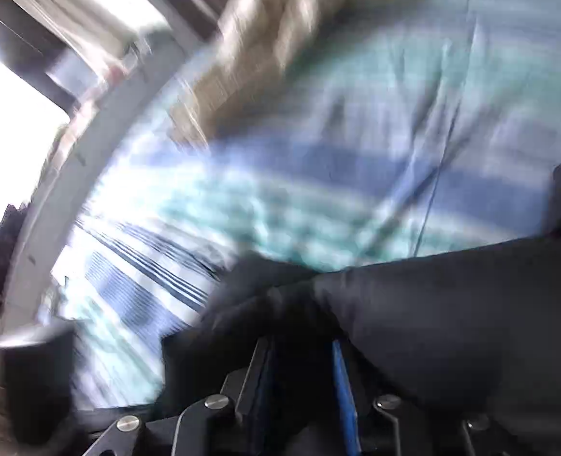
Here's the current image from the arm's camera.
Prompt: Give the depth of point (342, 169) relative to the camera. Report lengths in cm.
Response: Somewhere near 23.8 cm.

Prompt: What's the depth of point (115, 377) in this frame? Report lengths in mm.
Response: The camera is 271 mm from point (115, 377).

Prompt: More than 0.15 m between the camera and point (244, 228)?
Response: Yes

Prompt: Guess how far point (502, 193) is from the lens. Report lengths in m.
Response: Roughly 0.161 m.

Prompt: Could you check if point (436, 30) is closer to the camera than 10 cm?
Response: No

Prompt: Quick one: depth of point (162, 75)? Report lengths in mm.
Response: It's roughly 1563 mm from the lens.

